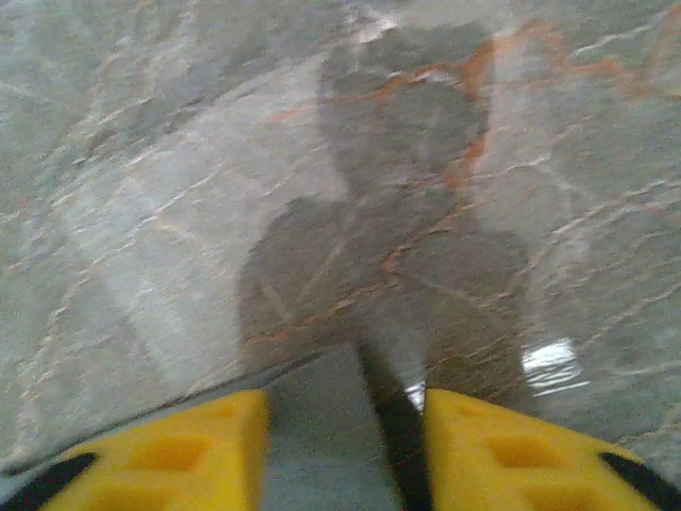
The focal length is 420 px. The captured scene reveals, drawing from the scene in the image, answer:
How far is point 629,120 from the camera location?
0.231 feet

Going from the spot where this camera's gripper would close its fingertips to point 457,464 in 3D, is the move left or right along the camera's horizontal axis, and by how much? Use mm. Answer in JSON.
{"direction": "right", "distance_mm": 18}

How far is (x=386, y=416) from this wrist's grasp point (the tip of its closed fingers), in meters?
0.011

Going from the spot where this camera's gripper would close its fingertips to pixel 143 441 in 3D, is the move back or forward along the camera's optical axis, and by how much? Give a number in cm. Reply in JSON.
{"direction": "back", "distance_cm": 2.4}

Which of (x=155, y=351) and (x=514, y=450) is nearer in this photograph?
(x=514, y=450)

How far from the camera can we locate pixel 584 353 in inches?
3.37

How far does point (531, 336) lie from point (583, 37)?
0.183ft

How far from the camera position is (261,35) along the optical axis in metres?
0.073

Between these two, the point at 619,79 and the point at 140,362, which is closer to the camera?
the point at 619,79

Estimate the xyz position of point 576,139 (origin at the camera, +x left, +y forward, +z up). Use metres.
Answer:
(-0.041, 0.072, 0.020)

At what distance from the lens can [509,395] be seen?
9.1 centimetres

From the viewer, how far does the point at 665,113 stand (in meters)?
0.069

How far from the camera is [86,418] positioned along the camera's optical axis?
11.0cm

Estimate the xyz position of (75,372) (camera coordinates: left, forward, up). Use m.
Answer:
(0.069, 0.105, -0.031)

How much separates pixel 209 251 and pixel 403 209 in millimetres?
42

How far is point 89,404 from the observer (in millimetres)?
108

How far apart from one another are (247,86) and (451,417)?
7.2 centimetres

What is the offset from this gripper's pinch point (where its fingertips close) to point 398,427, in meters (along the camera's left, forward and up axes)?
(-0.012, 0.005, -0.006)

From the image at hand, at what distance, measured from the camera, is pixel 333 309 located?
0.294 feet

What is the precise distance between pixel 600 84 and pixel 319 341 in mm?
72

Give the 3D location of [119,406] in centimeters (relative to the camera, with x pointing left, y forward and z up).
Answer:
(5.8, 10.7, -4.0)

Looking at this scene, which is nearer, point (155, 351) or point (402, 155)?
point (402, 155)

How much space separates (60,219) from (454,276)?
86 mm

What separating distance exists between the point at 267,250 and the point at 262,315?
1.6cm

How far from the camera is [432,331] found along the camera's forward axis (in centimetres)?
8.8
